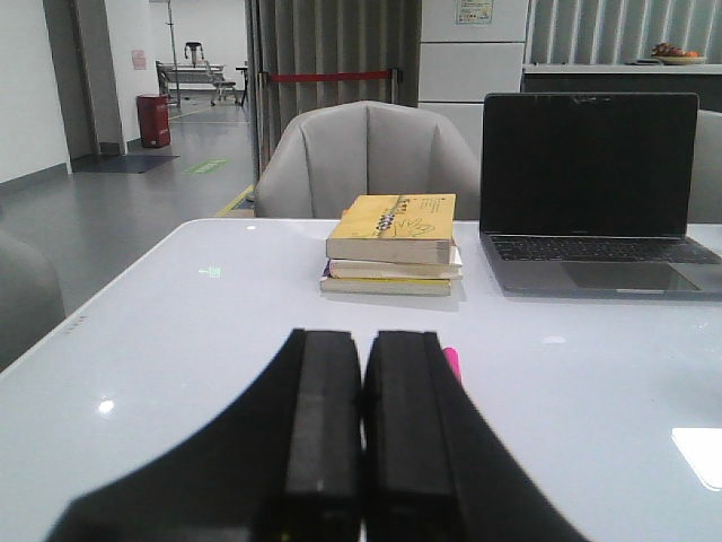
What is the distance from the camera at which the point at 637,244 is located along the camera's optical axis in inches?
30.92

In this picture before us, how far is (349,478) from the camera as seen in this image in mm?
73

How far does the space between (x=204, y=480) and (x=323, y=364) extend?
3.7 centimetres

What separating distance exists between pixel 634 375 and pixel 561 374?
6.3 centimetres

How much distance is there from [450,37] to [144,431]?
3.116 m

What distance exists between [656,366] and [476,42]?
295.8 cm

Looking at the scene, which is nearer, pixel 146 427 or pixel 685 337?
pixel 146 427

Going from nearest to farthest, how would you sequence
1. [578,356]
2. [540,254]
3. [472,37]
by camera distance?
[578,356], [540,254], [472,37]

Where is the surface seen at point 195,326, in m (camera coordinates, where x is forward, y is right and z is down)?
(0.573, -0.172, 0.083)

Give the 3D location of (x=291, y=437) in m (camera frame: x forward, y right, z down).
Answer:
(0.080, -0.010, 0.027)

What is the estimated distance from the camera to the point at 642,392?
1.513ft

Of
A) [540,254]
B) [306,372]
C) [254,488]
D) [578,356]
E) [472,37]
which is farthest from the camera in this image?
[472,37]

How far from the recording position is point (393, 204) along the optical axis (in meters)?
0.780

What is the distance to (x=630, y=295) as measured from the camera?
63.7 cm

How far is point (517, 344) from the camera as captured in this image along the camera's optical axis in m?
0.535

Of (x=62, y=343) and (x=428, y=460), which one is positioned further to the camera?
(x=62, y=343)

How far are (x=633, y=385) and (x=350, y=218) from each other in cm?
38.3

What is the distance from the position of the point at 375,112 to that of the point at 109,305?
2.491 ft

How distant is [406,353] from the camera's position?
0.345 ft

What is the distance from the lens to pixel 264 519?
0.062m

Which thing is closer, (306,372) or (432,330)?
(306,372)

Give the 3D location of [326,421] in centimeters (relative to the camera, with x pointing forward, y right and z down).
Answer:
(8.5, -0.5, 2.7)

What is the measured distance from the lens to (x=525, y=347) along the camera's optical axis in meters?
0.532
